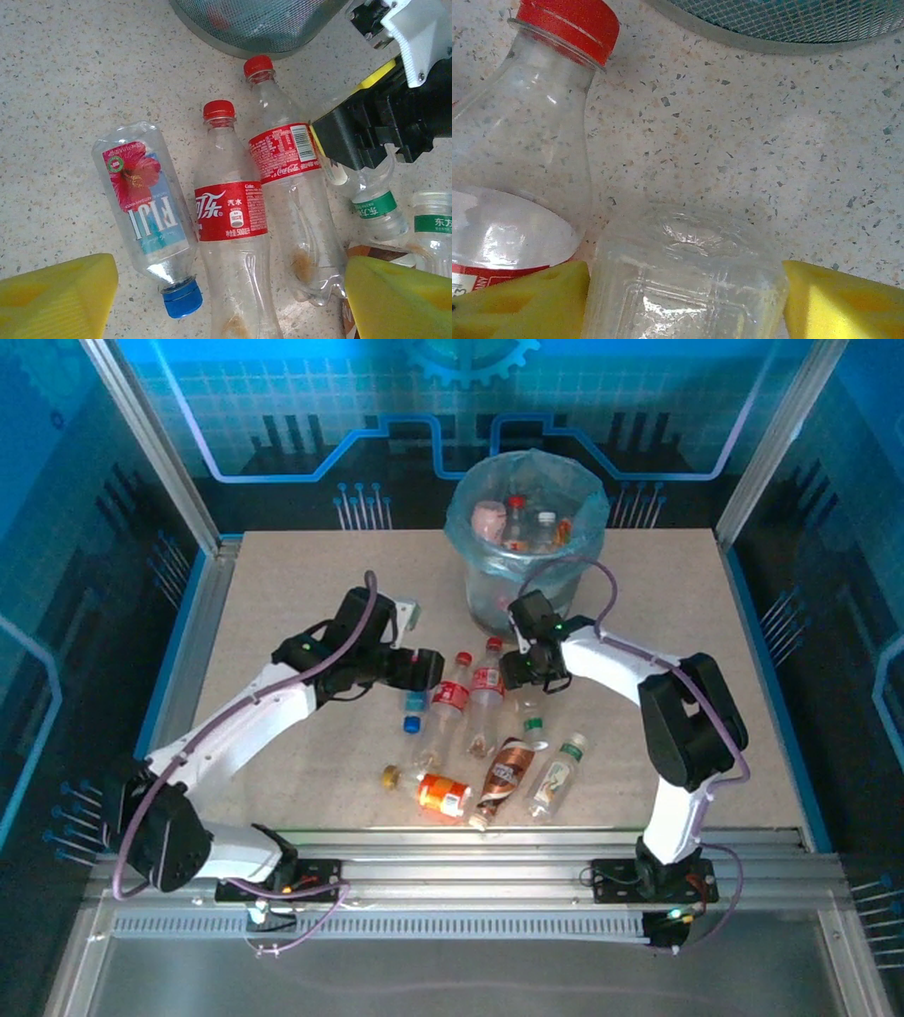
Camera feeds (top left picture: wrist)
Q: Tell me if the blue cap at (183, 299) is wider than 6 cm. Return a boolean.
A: False
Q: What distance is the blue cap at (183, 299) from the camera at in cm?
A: 21.8 cm.
